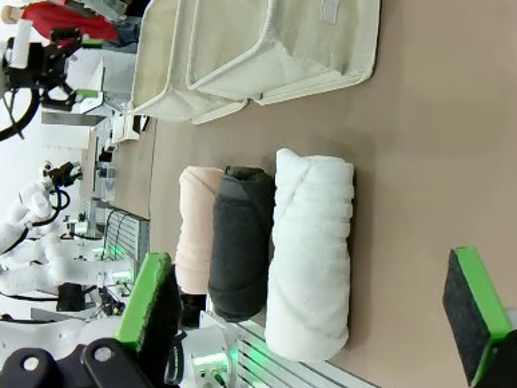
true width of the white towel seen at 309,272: 7.4 centimeters
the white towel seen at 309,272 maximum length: 20.6 centimeters
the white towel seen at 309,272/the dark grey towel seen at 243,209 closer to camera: the white towel
